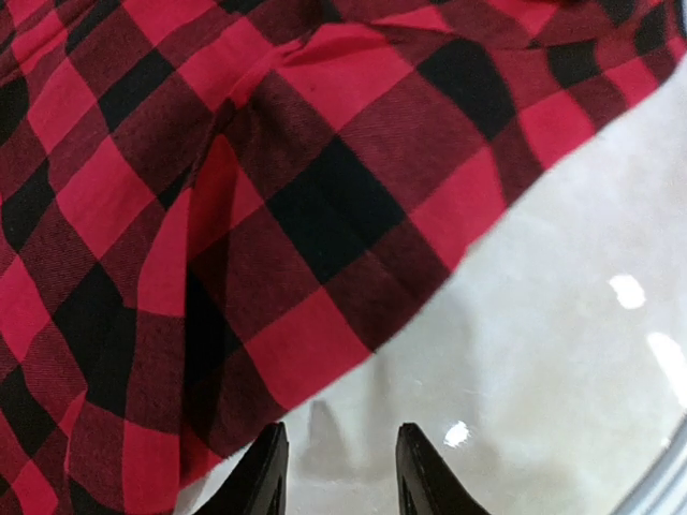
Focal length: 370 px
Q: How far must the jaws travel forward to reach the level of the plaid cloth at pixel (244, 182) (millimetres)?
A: approx. 75 mm
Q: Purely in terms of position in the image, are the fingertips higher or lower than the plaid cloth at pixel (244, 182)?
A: lower
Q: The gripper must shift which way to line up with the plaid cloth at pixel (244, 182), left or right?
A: left
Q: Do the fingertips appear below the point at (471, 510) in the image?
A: no
